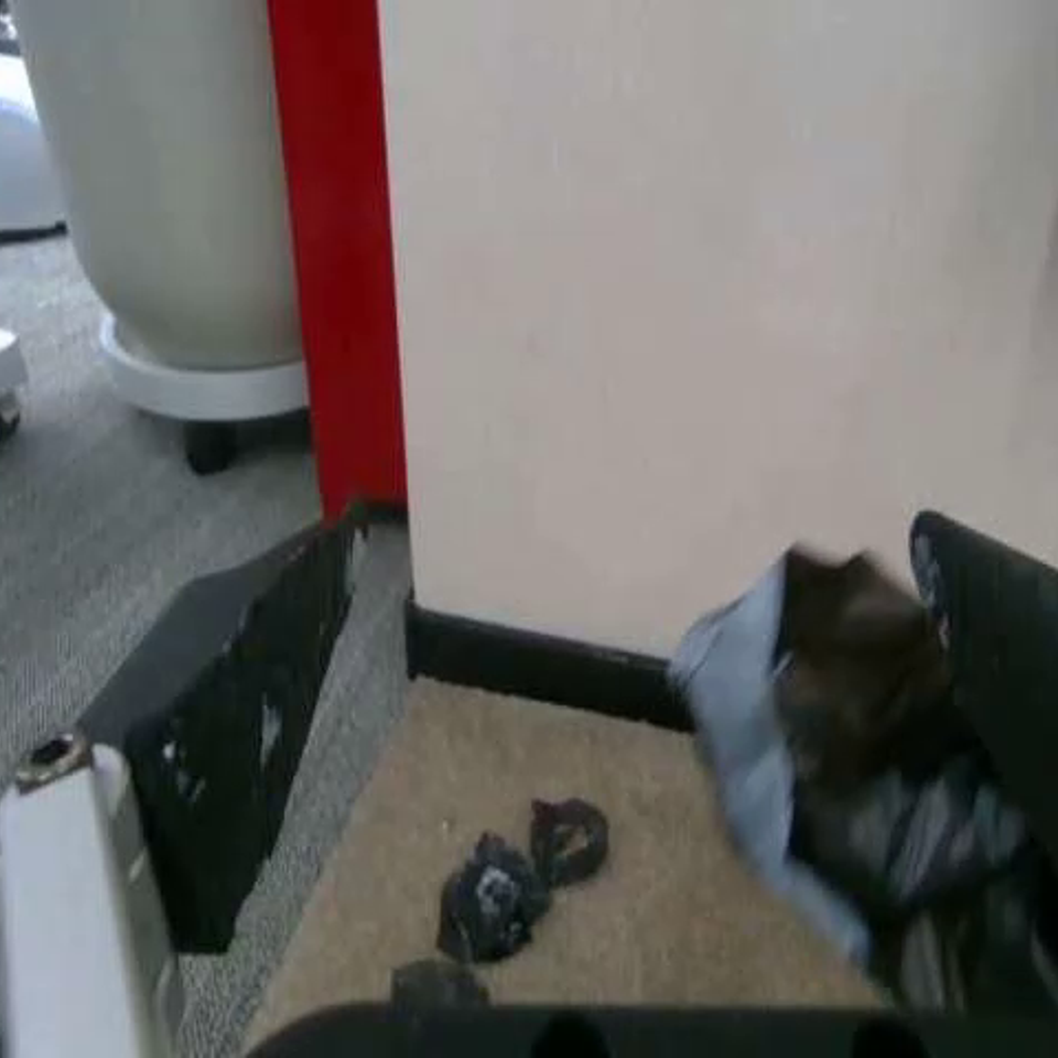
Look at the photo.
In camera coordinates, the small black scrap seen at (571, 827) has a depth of 558 millimeters.
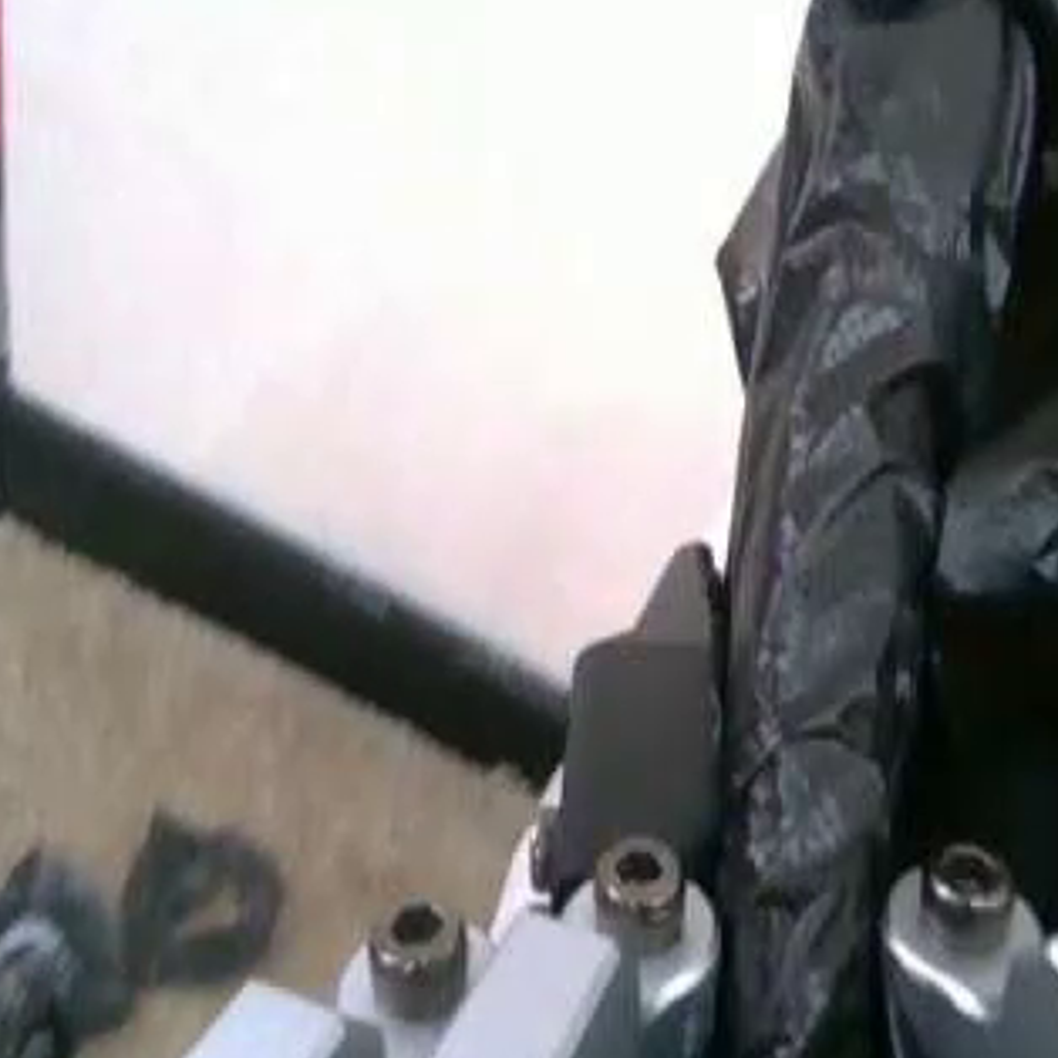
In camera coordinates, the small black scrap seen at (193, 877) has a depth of 452 millimeters.
